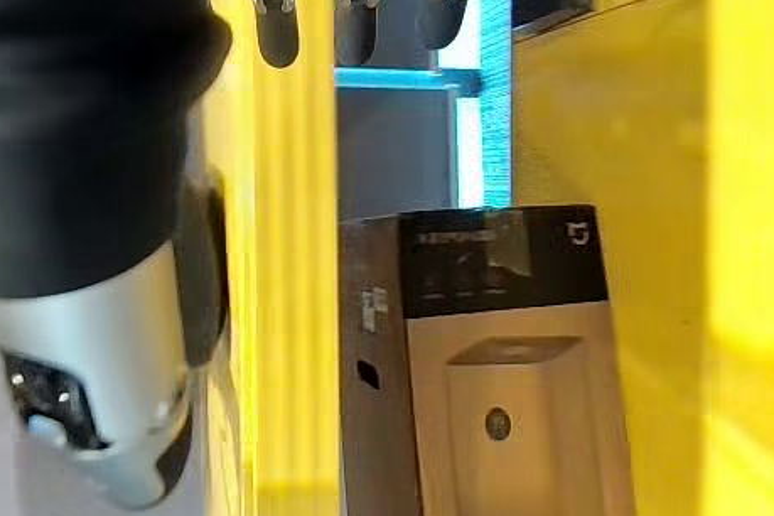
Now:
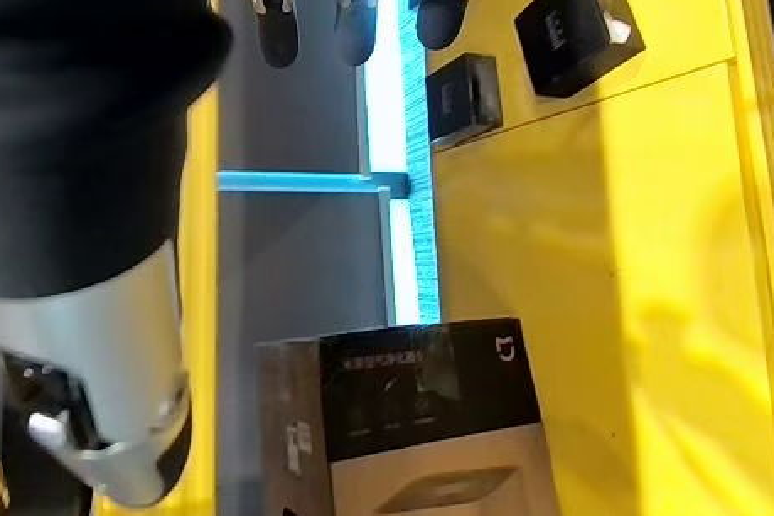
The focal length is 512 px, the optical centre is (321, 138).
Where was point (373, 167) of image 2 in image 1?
[443, 64]
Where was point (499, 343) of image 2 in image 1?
[573, 228]
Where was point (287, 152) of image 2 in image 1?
hidden
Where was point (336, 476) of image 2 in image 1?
[411, 330]
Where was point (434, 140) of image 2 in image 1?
[516, 28]
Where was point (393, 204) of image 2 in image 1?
[462, 103]
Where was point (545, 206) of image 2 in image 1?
[635, 92]
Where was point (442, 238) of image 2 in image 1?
[518, 128]
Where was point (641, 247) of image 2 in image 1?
[739, 130]
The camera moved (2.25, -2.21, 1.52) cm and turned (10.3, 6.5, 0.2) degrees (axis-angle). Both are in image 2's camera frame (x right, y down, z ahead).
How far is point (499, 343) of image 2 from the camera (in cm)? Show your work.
Match in image 1: (573, 228)
Lens distortion: small
With the camera's turn undone = (573, 228) rotated by (-10.3, -6.5, -0.2) degrees = (515, 319)
Shift in y = 319 - 343 = -24 px
Pixels from centre = 319 - 138 = 181 px
Depth = (focal length · move down - pixels from centre · move ahead) / shift = (512 · (-2.21) - 181 · 1.52) / (-24) = (-1131.52 - 275.12) / (-24) = -1406.64 / (-24) = 58.6 cm
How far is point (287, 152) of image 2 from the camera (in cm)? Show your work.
Match in image 1: hidden, so can't triangulate
Depth by eye ≈ 103.6 cm
